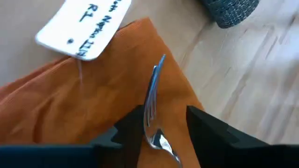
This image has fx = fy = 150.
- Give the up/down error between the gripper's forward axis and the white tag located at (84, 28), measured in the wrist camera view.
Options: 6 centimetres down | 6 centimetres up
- 6 centimetres up
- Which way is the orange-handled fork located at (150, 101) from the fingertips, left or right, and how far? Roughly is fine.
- 1 centimetre to the left
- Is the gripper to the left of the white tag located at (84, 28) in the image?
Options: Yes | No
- No
